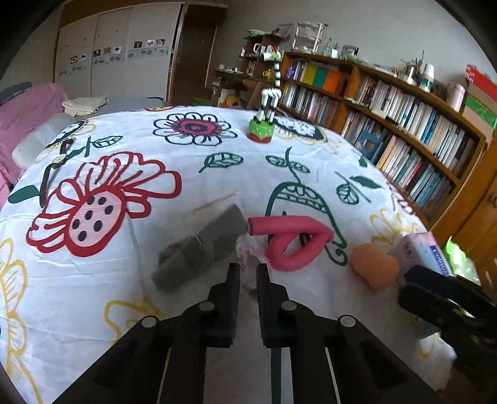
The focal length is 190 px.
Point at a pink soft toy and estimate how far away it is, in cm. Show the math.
Location: (285, 227)
Endpoints: (290, 215), (292, 270)
Size in the image = √((292 - 290)² + (270 - 215)²) = 55 px
Actual size ≈ 4.6 cm
Depth = focal length · actual size / size in the image = 190 · 4.6 / 55 = 15.9 cm
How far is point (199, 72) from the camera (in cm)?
352.8
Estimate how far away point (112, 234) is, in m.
0.14
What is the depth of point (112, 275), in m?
0.12
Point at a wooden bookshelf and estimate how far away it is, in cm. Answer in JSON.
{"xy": [357, 72], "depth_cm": 72.2}
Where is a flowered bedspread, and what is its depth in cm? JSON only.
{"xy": [140, 181], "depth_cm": 18.5}
